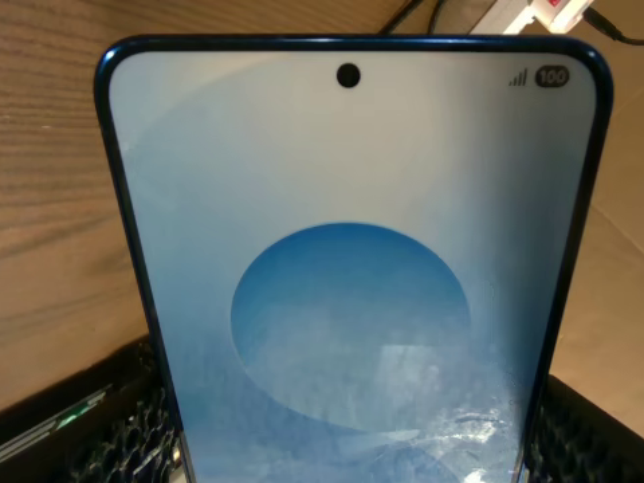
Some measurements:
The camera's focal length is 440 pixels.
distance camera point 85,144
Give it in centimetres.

17.2 cm

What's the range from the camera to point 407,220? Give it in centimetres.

6.9 cm

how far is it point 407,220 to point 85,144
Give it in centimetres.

14.9 cm

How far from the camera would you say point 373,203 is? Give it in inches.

2.7 in

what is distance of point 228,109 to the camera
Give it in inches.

2.6 in

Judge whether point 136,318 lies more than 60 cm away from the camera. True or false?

false

